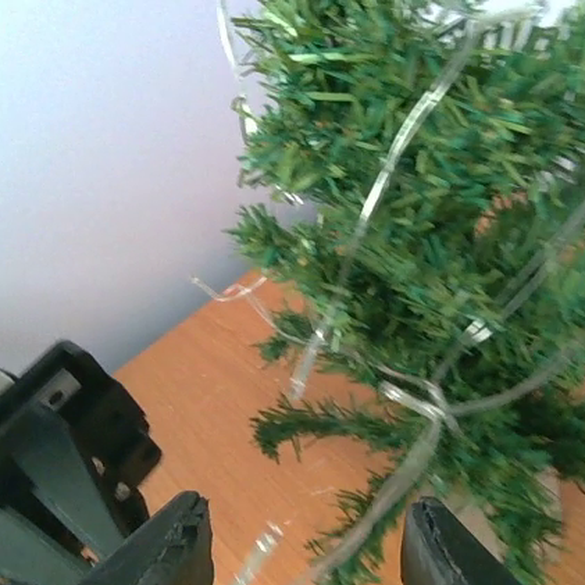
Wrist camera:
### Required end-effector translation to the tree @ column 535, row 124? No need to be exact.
67 millimetres to the right, 53 millimetres up, 105 millimetres forward

